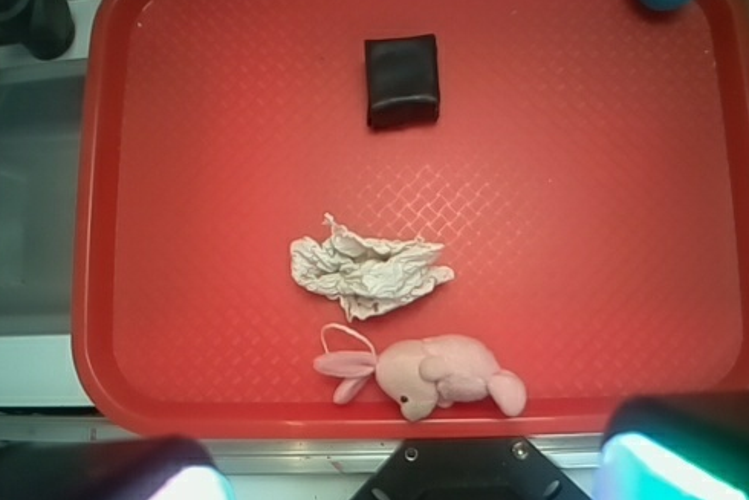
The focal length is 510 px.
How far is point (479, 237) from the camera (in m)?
0.296
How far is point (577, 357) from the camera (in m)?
0.290
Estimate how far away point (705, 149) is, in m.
0.302
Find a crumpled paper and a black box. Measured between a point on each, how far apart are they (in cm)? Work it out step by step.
Crumpled paper: at (366, 266), depth ≈ 27.8 cm
Black box: at (404, 80), depth ≈ 28.7 cm
Offset in the image plane ≈ 11.0 cm
Depth offset = 28.7 - 27.8 = 0.9 cm
Total distance = √(offset in the image plane² + depth offset²) = √(11.0² + 0.9²) = 11.0 cm
